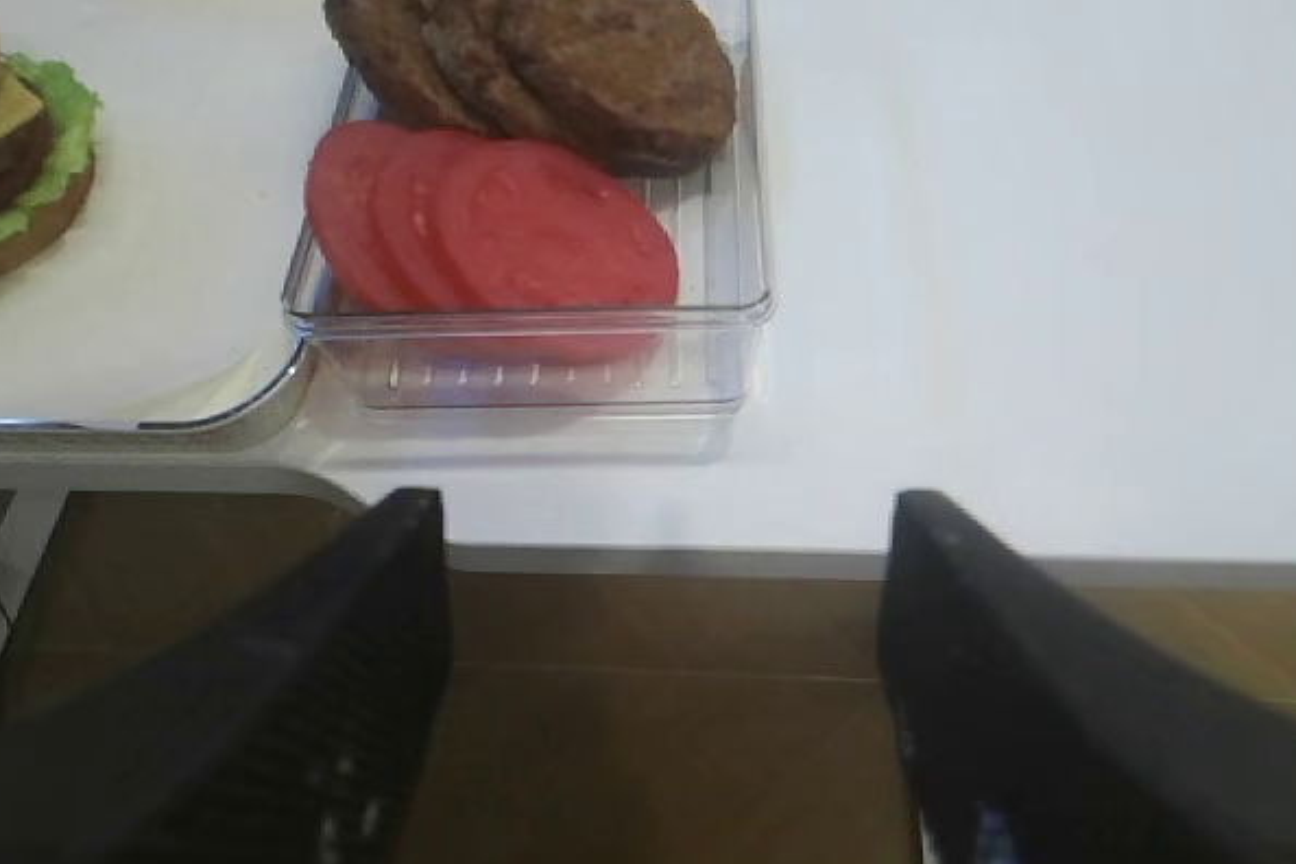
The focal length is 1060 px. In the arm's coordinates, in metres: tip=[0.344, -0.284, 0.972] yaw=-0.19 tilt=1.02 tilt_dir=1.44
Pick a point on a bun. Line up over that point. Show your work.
Bun: at (55, 217)
Going straight down, the gripper lands at: (727, 859)
Offset right in the picture ≈ -0.217 m
Offset up in the picture ≈ 0.197 m
Picture right, in the arm's axes = (cos(yaw), sin(yaw)) = (cos(-0.19), sin(-0.19)) = (0.982, -0.189)
Picture up, in the arm's axes = (-sin(yaw), cos(yaw)) = (0.189, 0.982)
Move = offset right × picture right + offset up × picture up = -0.217 × (0.982, -0.189) + 0.197 × (0.189, 0.982) = (-0.176, 0.234) m
Goal = tip + move = (0.344, -0.284) + (-0.176, 0.234) = (0.168, -0.050) m
Distance to move = √((-0.176)² + 0.234²) = 0.293 m
Lined up before moving (within 0.02 m)? 0.293 ≥ 0.02, so no
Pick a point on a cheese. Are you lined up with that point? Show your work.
Cheese: at (16, 103)
Going straight down, the gripper lands at: (727, 859)
Offset right in the picture ≈ -0.221 m
Offset up in the picture ≈ 0.219 m
Picture right, in the arm's axes = (cos(yaw), sin(yaw)) = (cos(-0.19), sin(-0.19)) = (0.982, -0.189)
Picture up, in the arm's axes = (-sin(yaw), cos(yaw)) = (0.189, 0.982)
Move = offset right × picture right + offset up × picture up = -0.221 × (0.982, -0.189) + 0.219 × (0.189, 0.982) = (-0.176, 0.257) m
Goal = tip + move = (0.344, -0.284) + (-0.176, 0.257) = (0.168, -0.027) m
Distance to move = √((-0.176)² + 0.257²) = 0.311 m
Lined up (within 0.02 m)? 0.311 ≥ 0.02, so no
